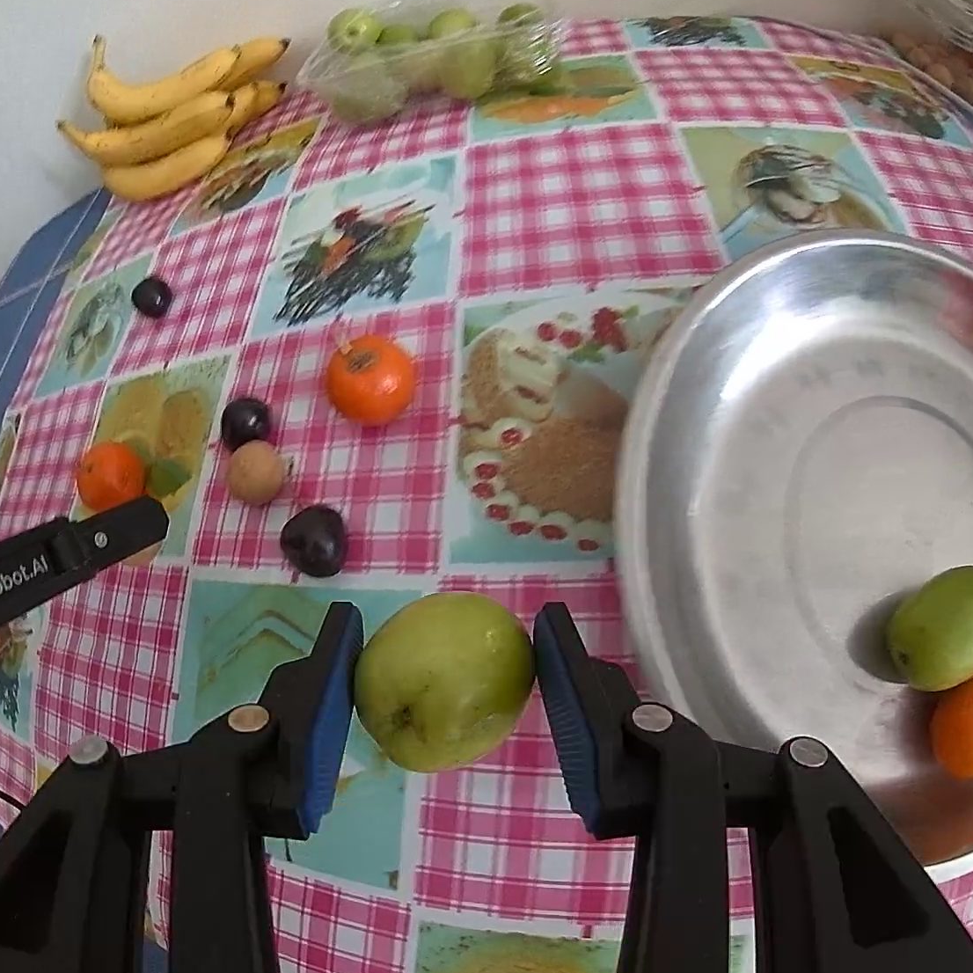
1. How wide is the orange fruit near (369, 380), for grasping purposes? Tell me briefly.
That'd be about 35mm.
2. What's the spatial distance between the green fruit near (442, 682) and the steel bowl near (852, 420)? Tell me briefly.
Straight line: 180mm.
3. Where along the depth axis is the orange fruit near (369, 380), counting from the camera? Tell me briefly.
Approximately 201mm.
